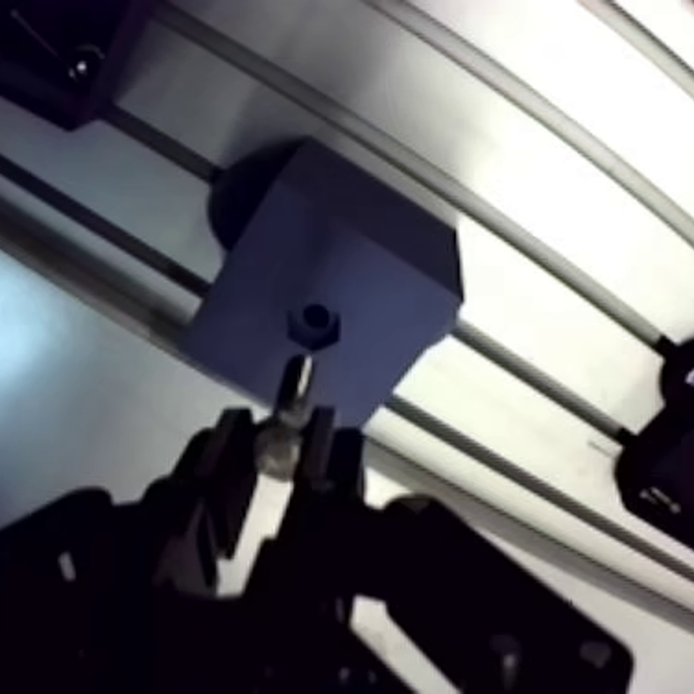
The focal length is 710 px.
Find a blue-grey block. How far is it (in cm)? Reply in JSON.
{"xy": [340, 246], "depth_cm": 22.6}
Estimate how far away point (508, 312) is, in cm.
31.3
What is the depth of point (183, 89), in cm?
26.5
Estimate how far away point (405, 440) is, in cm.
35.0
